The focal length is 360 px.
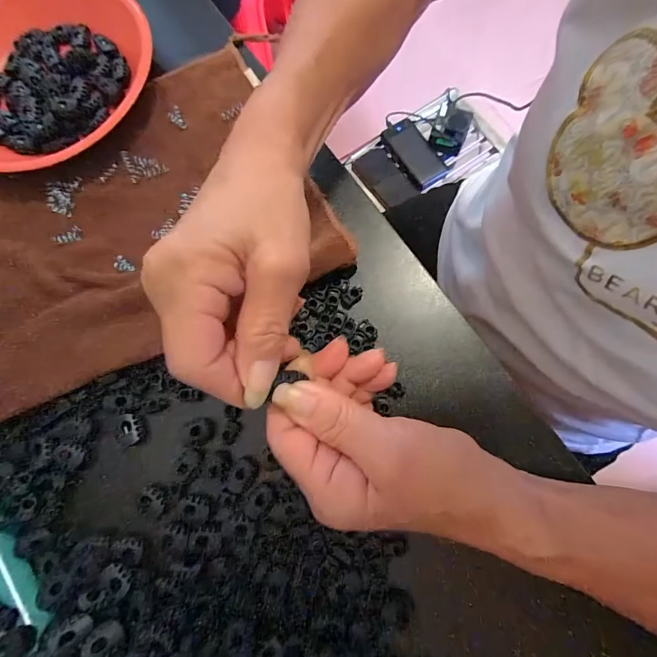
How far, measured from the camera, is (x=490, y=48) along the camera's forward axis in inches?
29.43

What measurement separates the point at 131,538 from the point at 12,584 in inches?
2.94

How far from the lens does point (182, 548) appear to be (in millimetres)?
227

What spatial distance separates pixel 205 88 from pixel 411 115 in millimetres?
614

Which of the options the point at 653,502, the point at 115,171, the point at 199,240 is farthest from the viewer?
the point at 115,171

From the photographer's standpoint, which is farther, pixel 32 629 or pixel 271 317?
pixel 32 629

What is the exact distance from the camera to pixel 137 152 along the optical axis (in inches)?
11.79

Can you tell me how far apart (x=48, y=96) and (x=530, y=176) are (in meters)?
0.377

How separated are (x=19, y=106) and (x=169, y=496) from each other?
13.29 inches

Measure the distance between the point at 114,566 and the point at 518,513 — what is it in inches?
9.19

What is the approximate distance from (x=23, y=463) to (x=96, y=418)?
0.053m

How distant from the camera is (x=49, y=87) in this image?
0.304 meters

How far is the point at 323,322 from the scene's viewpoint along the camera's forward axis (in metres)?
0.260

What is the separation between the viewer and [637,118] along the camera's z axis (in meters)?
0.166

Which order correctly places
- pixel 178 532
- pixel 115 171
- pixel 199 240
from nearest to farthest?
pixel 199 240 < pixel 178 532 < pixel 115 171

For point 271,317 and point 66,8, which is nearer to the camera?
point 271,317

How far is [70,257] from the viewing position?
11.12 inches

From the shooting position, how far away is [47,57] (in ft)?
1.061

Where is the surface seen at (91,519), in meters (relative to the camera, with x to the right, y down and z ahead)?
(-0.153, 0.124, 0.236)

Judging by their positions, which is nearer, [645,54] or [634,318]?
[645,54]

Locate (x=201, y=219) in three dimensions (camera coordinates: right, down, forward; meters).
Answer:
(-0.051, -0.044, 0.147)

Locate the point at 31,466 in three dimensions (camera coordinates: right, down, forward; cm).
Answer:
(-20.0, 9.3, 24.5)

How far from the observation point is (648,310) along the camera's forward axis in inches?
7.60
